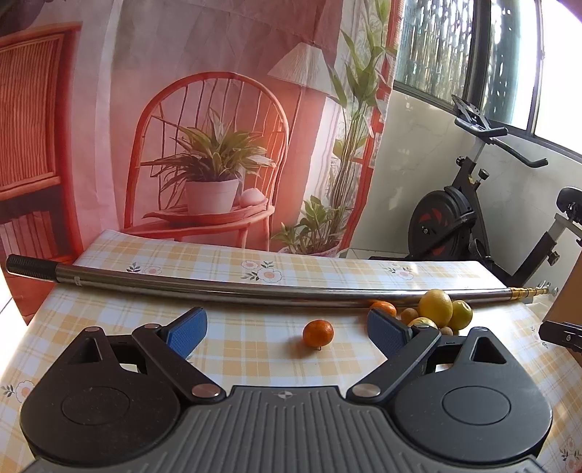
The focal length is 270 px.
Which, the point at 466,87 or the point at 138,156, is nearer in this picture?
the point at 138,156

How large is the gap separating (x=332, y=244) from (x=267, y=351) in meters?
0.804

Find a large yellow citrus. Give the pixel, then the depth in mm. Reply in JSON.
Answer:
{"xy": [435, 307], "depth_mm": 334}

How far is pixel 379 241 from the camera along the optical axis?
160.2 centimetres

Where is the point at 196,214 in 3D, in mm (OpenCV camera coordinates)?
(-205, -76, 605)

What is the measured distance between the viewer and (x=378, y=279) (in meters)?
0.461

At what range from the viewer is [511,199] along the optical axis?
100.6 centimetres

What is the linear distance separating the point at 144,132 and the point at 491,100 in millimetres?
1868

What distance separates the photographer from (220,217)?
0.649 metres

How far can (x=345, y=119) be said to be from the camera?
0.785 m

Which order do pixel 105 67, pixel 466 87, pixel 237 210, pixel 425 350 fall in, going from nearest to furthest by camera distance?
pixel 425 350 → pixel 105 67 → pixel 237 210 → pixel 466 87

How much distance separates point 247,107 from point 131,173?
0.291 m

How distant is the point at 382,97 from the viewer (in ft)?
2.806

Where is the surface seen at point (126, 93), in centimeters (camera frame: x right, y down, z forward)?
(-28.6, -27.7, 36.9)

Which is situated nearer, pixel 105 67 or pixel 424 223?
pixel 105 67

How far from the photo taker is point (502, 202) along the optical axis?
1.060 metres

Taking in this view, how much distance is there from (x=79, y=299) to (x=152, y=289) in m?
0.111

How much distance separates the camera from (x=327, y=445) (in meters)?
0.043
